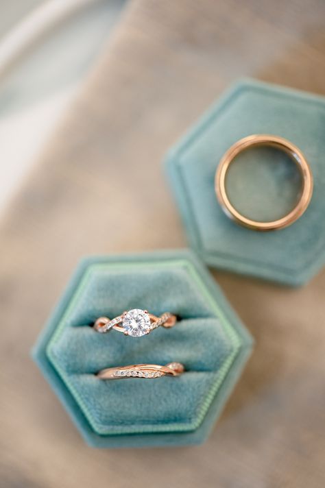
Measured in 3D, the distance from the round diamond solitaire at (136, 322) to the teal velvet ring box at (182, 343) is 16 millimeters.
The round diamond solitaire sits 179 millimeters from the camera.
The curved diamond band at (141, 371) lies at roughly 177 millimeters from the camera.
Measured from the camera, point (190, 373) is 188 millimeters away.
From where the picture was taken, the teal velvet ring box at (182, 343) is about 190 millimeters away.
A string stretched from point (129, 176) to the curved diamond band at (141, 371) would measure 53 millimeters.
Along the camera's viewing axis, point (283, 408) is 198 millimeters out.
